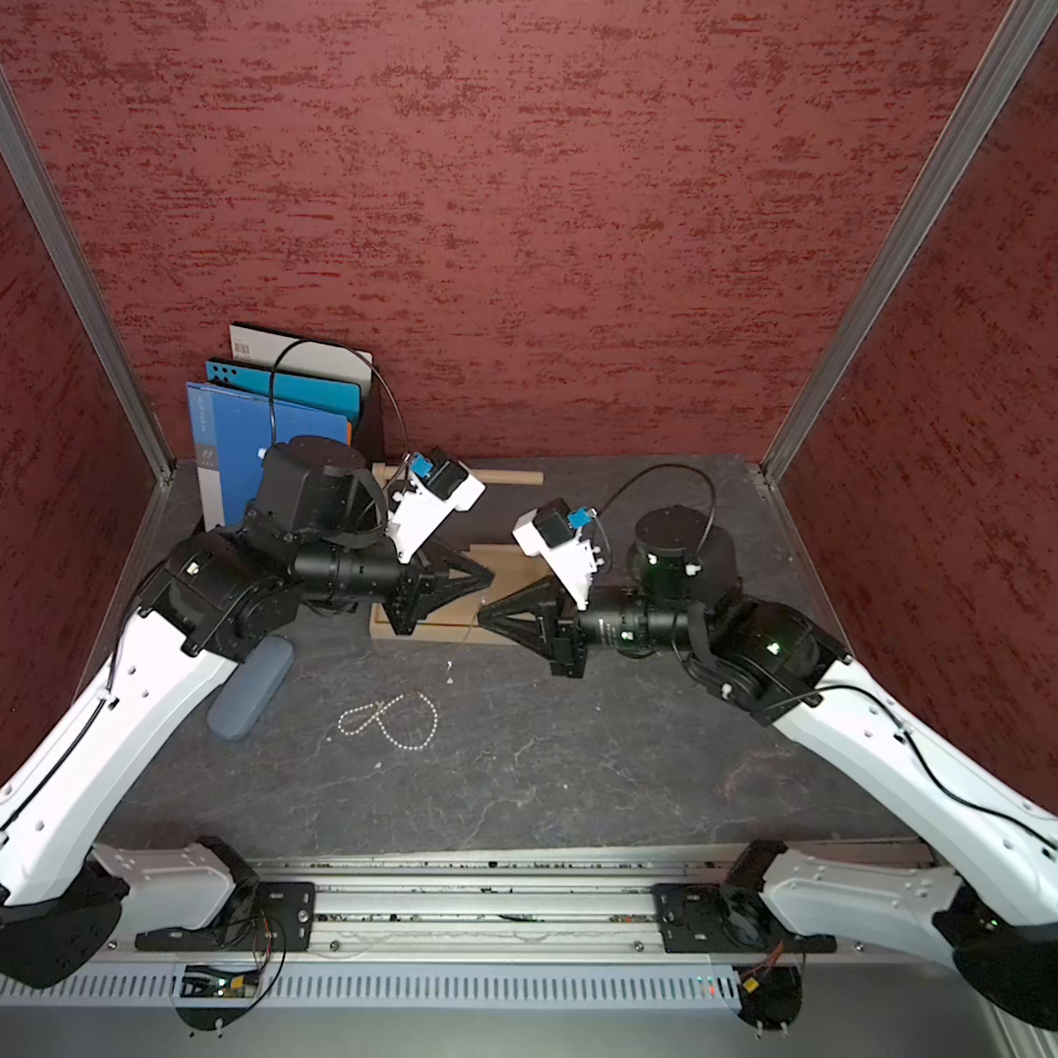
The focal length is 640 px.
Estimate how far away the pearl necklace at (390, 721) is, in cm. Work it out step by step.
Edges: (339, 721), (441, 721)
True size ≈ 14.5 cm
Size in pixels = 441 − 339 = 102 px
Distance from the camera = focal length × true size / size in pixels = 640 × 14.5 / 102 = 91.0 cm
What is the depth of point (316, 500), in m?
0.456
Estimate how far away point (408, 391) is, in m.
1.135
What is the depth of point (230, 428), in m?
0.921
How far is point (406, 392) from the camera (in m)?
1.138
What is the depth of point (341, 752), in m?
0.882
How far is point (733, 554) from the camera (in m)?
0.488
